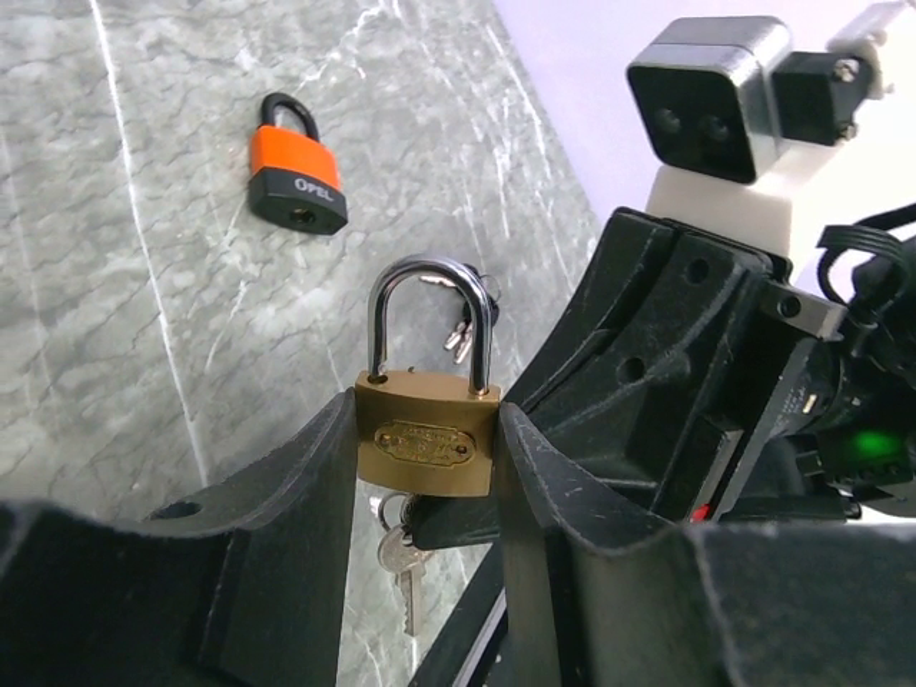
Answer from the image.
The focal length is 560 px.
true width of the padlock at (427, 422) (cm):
3
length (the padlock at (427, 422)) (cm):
6
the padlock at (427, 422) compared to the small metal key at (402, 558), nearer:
padlock
